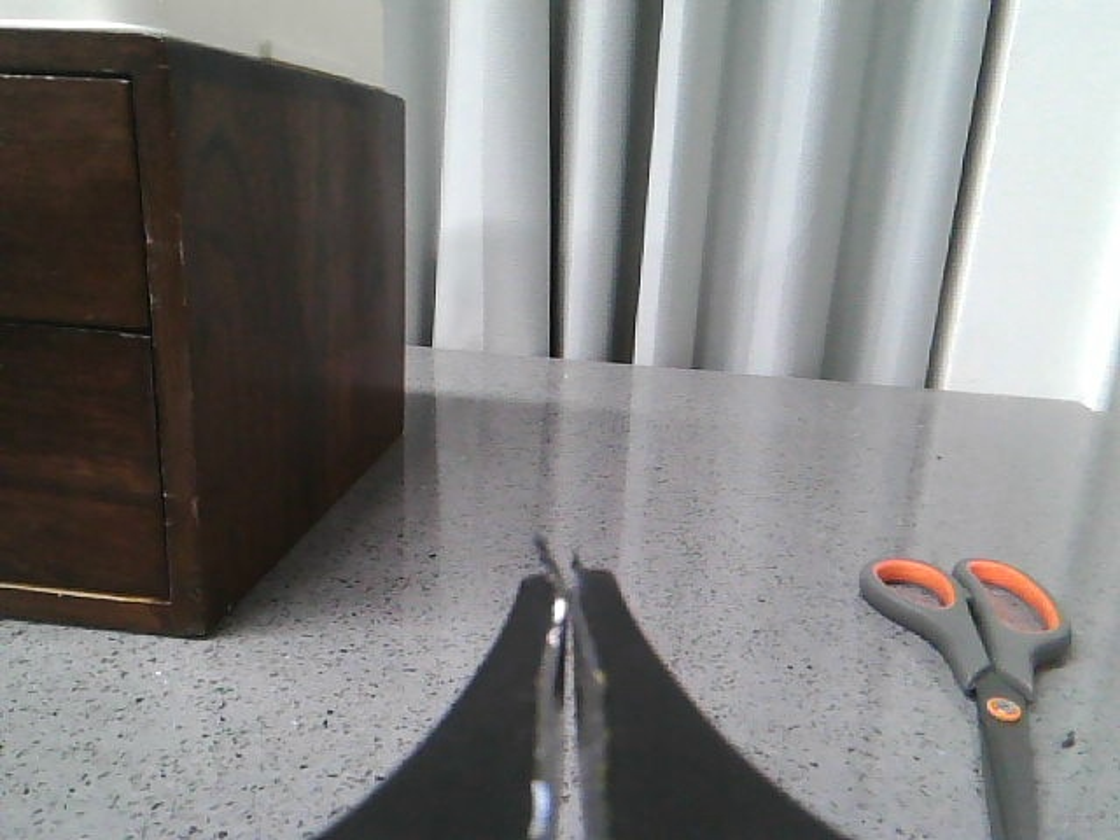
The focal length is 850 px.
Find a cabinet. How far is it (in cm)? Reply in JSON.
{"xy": [282, 315], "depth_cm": 35.2}
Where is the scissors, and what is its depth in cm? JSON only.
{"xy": [984, 646], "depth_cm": 33.4}
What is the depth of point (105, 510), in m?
0.304
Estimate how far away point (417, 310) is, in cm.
79.9
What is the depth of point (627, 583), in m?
0.379
